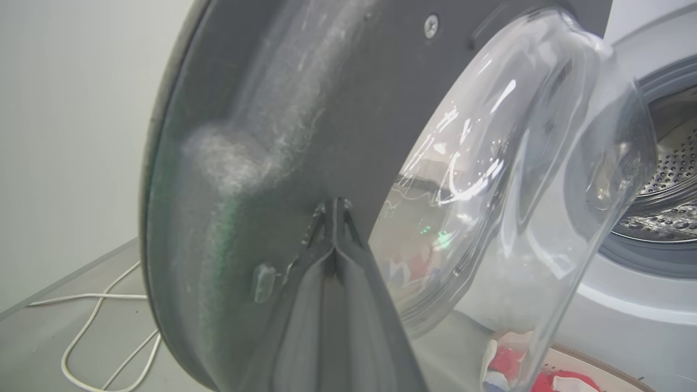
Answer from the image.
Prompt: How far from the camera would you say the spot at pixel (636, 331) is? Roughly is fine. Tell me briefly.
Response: About 440 millimeters.

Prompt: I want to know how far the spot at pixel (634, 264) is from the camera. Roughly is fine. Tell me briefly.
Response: Depth: 417 millimeters.

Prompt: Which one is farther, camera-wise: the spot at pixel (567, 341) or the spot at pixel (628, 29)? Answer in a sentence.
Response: The spot at pixel (567, 341) is farther.

